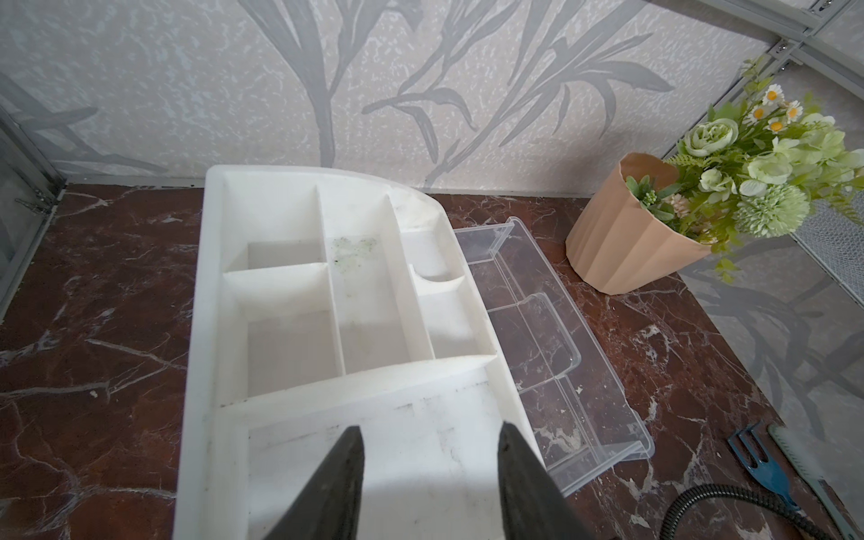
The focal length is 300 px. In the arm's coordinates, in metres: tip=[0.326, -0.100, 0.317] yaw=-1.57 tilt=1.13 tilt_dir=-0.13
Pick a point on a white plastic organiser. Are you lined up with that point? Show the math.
White plastic organiser: at (373, 321)
Going straight down, the gripper lands at: (384, 471)
Offset right in the picture ≈ -0.015 m
Offset up in the picture ≈ 0.087 m
Picture right, in the arm's axes = (cos(yaw), sin(yaw)) = (cos(-1.57), sin(-1.57)) = (0.001, -1.000)
Picture up, in the arm's axes = (-sin(yaw), cos(yaw)) = (1.000, 0.001)
Move = offset right × picture right + offset up × picture up = -0.015 × (0.001, -1.000) + 0.087 × (1.000, 0.001) = (0.087, 0.015) m
Target = tip + move = (0.326, -0.100) + (0.087, 0.015) = (0.413, -0.085) m
Distance to move = √(0.087² + 0.015²) = 0.088 m
Lined up (within 0.02 m)? 0.088 ≥ 0.02, so no
